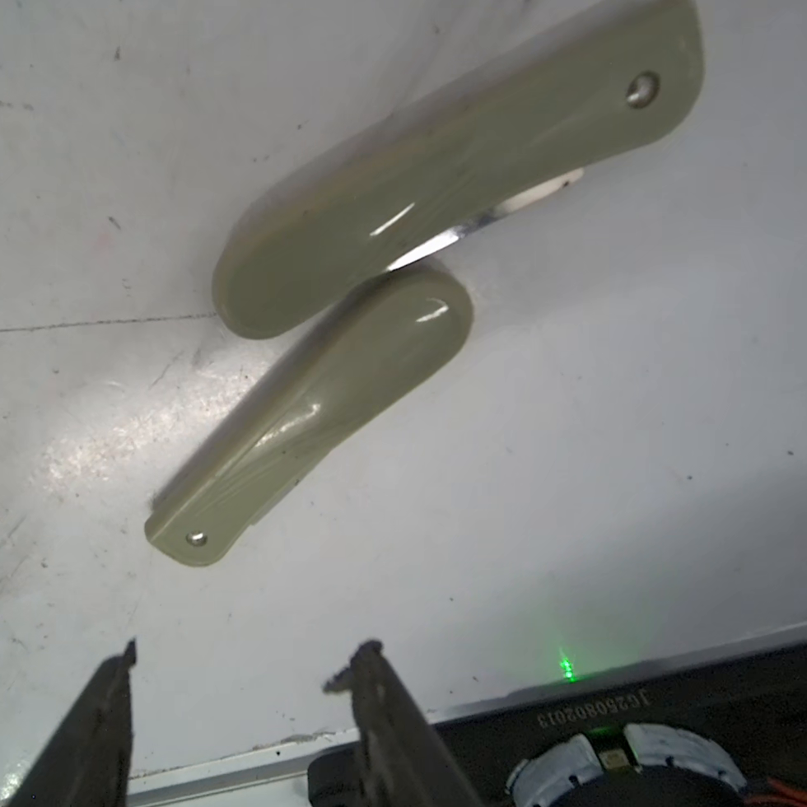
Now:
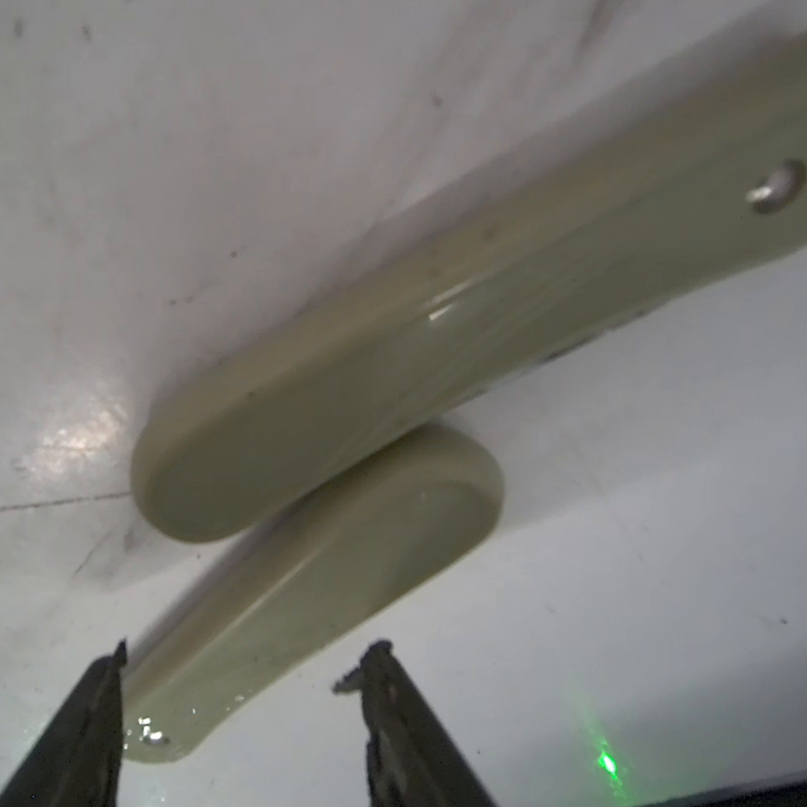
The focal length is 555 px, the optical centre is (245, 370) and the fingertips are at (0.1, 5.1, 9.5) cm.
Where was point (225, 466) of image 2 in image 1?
[281, 271]
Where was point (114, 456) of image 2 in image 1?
[197, 280]
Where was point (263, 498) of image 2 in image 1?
[308, 302]
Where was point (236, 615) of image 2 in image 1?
[271, 415]
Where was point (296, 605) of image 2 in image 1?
[319, 405]
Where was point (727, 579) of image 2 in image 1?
[641, 431]
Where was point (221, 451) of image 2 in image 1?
[279, 260]
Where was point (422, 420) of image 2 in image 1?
[416, 254]
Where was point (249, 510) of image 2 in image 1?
[297, 312]
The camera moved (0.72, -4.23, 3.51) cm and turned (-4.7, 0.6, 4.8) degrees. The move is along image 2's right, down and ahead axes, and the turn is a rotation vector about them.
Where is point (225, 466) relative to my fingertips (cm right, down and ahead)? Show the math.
In image 1: (281, 271)
Lens distortion: small
Corrected for the turn = (281, 271) rotated by (4.7, -0.6, -4.8) degrees = (265, 221)
Parallax in y = 221 - 466 = -245 px
Pixels from centre = 221 - 370 = -149 px
Depth = (focal length · move down - pixels from centre · move ahead) / parallax = (555 · (-4.23) - (-149) · 3.51) / (-245) = (-2347.65 - (-522.99)) / (-245) = -1824.66 / (-245) = 7.4 cm
Right of the camera = (x - centre x) · depth / focal length = (225 - 245) · 7.4 / 555 = -0.3 cm
Down from the camera = (y - centre y) · depth / focal length = (466 - 370) · 7.4 / 555 = 1.3 cm
Offset = (right, down, depth) - fingertips = (-0.3, 1.3, 7.4) - (0.1, 5.1, 9.5) = (-0.4, -3.8, -2.1) cm
Is that point where the fingertips would close? no
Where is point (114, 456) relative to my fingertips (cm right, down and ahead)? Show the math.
In image 1: (197, 280)
Lens distortion: small
Corrected for the turn = (197, 280) rotated by (4.7, -0.6, -4.8) degrees = (181, 237)
Parallax in y = 237 - 456 = -219 px
Pixels from centre = 237 - 370 = -133 px
Depth = (focal length · move down - pixels from centre · move ahead) / parallax = (555 · (-4.23) - (-133) · 3.51) / (-219) = (-2347.65 - (-466.83)) / (-219) = -1880.82 / (-219) = 8.6 cm
Right of the camera = (x - centre x) · depth / focal length = (114 - 245) · 8.6 / 555 = -2.0 cm
Down from the camera = (y - centre y) · depth / focal length = (456 - 370) · 8.6 / 555 = 1.3 cm
Offset = (right, down, depth) - fingertips = (-2.0, 1.3, 8.6) - (0.1, 5.1, 9.5) = (-2.1, -3.8, -0.9) cm
Is that point where the fingertips would close? no
